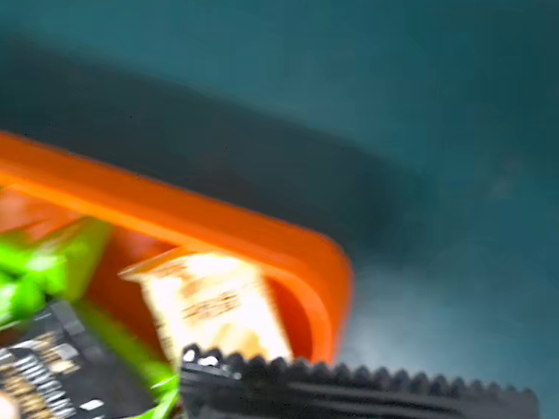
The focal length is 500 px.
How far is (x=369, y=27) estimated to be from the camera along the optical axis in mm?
197

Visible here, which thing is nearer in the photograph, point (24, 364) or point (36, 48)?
point (24, 364)

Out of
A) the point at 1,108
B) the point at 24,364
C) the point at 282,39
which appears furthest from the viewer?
the point at 1,108

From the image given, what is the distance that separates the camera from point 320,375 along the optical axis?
0.230 feet

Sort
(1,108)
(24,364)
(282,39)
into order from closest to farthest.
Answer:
(24,364) → (282,39) → (1,108)

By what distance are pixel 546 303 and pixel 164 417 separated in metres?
0.158

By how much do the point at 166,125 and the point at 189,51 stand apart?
0.094ft

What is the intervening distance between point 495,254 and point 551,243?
0.021 meters

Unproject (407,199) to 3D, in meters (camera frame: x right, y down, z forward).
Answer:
(0.051, -0.003, 0.197)

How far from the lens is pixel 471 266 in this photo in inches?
7.63

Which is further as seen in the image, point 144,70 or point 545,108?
point 144,70

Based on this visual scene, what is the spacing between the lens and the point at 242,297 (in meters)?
0.186

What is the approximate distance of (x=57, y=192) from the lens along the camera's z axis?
15.4cm

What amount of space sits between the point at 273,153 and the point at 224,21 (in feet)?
0.164

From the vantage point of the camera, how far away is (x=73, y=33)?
0.717 feet

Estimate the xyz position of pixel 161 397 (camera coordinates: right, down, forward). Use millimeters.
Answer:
(-46, 70, 193)

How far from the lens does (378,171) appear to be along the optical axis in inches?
7.83

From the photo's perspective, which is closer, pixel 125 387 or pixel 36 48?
pixel 125 387

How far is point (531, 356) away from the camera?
19.1 centimetres

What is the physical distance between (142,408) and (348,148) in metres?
0.123

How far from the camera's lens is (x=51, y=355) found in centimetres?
17.9

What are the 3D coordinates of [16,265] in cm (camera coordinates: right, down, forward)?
(-9.1, 1.9, 17.9)

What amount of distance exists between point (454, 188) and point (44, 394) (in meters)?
0.170
